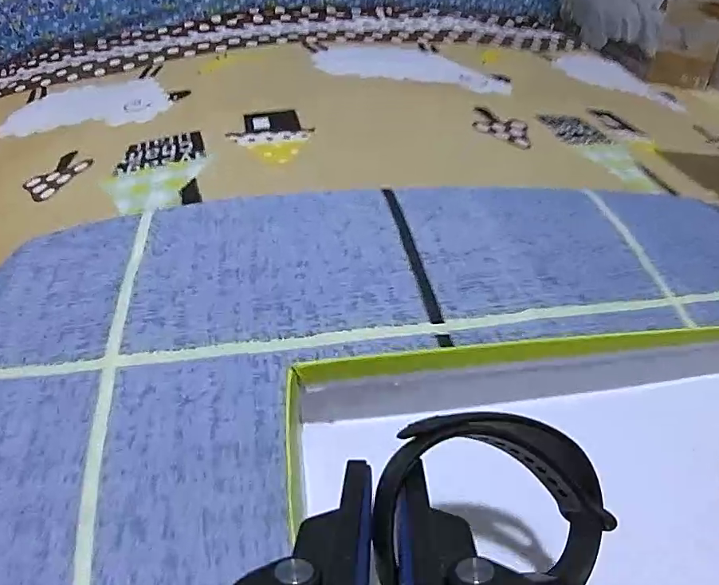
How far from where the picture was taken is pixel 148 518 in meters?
0.154

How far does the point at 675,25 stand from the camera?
2.937 feet

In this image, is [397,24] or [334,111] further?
[397,24]

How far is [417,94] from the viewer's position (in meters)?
0.698

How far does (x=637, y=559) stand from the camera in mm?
142

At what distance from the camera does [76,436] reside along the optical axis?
0.579 feet

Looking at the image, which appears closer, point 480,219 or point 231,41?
point 480,219

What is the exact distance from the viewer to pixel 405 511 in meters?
0.092

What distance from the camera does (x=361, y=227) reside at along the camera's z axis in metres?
0.288

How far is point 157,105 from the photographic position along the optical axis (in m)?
0.643

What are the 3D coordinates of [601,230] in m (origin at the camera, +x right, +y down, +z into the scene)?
(0.163, -0.046, 0.304)

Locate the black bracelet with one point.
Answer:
(516, 484)

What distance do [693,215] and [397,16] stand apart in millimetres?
1021

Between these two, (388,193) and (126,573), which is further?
(388,193)

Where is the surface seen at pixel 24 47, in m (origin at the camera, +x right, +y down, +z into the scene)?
(-0.844, -0.645, 0.912)

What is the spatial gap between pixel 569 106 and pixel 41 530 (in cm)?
85.4

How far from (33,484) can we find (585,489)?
0.656 ft

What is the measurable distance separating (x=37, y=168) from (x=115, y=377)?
18.20 inches
